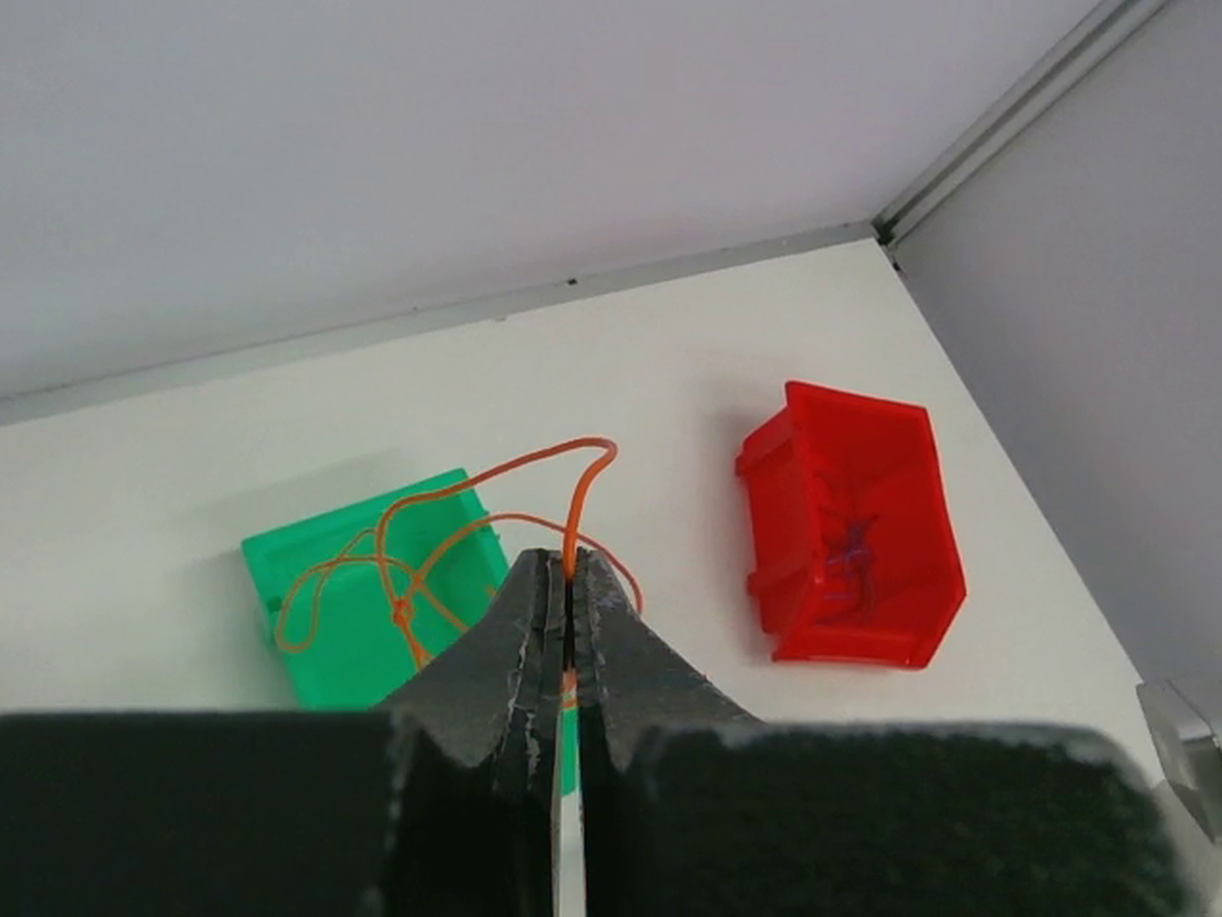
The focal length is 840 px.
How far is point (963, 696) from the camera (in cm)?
60.1
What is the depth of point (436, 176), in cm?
46.4
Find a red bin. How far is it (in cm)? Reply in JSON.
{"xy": [858, 591], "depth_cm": 60.1}
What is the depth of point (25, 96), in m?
0.32
